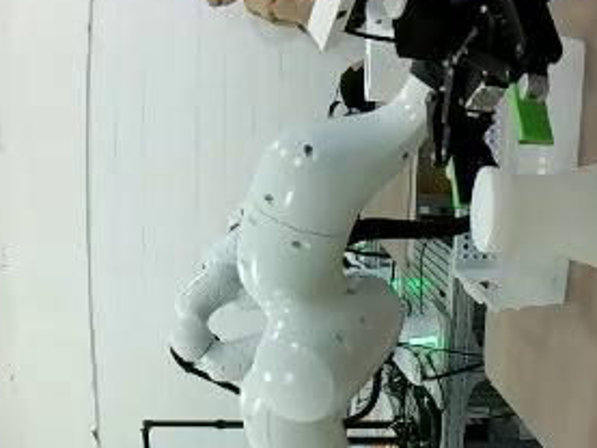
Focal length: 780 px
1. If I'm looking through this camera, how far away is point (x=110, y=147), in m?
4.050 metres.
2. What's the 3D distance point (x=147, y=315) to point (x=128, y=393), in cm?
44.9 centimetres.
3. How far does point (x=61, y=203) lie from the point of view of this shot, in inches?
159.3 inches.
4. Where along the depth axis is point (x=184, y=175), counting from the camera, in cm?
412.8 centimetres.
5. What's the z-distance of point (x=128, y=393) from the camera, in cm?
418.6 centimetres.
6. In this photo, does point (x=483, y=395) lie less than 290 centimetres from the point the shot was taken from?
Yes.
